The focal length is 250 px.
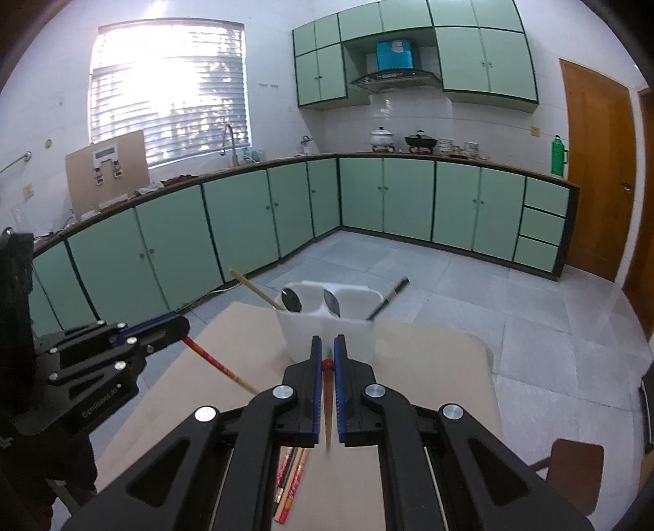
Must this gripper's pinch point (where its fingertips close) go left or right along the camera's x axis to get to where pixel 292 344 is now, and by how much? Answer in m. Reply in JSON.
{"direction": "left", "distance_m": 0.056}

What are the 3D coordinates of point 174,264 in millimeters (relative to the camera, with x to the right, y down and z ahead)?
(-890, -79, 1271)

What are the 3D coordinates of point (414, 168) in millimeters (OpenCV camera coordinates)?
(704, -880, 1802)

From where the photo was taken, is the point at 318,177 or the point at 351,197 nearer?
the point at 318,177

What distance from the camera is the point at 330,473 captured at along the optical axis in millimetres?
235

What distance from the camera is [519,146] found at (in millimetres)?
1512

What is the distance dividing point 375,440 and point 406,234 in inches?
87.38

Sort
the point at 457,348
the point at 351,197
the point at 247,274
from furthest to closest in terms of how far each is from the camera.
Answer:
the point at 351,197 → the point at 247,274 → the point at 457,348

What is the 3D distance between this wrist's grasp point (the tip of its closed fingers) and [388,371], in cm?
28.6

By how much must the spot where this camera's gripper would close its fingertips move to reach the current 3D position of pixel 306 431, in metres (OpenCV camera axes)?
(-0.007, 0.008, -0.066)

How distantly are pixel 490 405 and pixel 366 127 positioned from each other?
278.9 centimetres

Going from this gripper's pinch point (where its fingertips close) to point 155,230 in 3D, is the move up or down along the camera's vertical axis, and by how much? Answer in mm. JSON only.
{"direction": "up", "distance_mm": 293}

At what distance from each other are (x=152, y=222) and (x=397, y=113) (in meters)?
2.378

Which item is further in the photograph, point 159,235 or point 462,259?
point 462,259

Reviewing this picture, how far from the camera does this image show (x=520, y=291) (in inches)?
52.44

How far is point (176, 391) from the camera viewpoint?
1.130 feet

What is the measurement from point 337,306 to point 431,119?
7.995ft

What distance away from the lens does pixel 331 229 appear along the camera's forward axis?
7.892 feet

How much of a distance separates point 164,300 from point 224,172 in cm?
85.9

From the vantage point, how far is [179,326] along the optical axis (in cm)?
15.1

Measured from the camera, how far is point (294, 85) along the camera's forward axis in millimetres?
2110

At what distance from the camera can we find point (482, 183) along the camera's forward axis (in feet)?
4.939

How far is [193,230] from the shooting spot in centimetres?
131.8

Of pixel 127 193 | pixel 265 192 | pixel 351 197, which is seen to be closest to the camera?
pixel 127 193

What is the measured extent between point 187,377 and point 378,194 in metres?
2.092

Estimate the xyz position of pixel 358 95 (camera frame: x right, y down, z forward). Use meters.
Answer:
(0.310, -1.830, 2.015)
